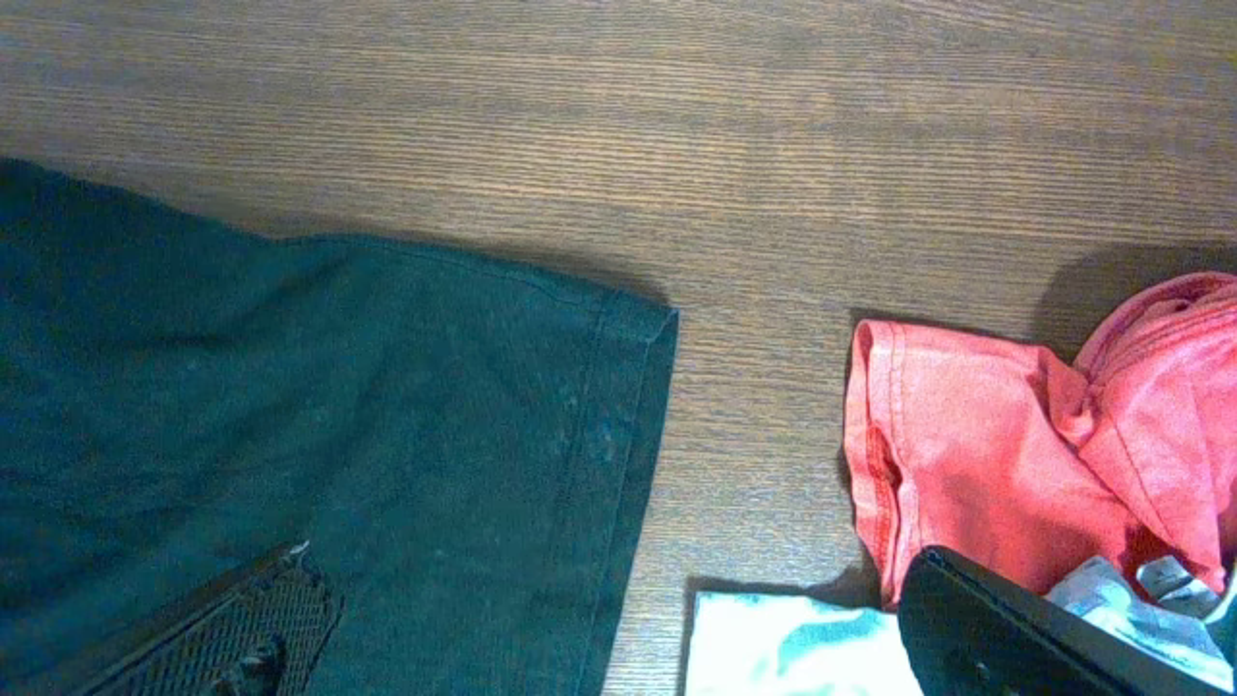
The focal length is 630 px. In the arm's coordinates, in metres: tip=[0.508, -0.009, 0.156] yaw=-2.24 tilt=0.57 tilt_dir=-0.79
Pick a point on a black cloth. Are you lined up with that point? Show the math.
Black cloth: pixel (375, 397)
Spot straight below the gripper: (581, 488)
Gap right in the picture ≈ -0.082 m
Gap up in the picture ≈ 0.035 m
Picture right, in the arm's axes = (cos(yaw), sin(yaw)) = (cos(-2.24), sin(-2.24)) = (-0.620, -0.784)
Picture up, in the arm's axes = (-sin(yaw), cos(yaw)) = (0.784, -0.620)
Move = gap right × picture right + gap up × picture up = -0.082 × (-0.620, -0.784) + 0.035 × (0.784, -0.620) = (0.078, 0.043) m
New position = tip + move = (0.508, -0.009) + (0.078, 0.043) = (0.586, 0.034) m
Distance to move = √(0.078² + 0.043²) = 0.089 m
Lined up (within 0.02 m)? 0.089 ≥ 0.02, so no
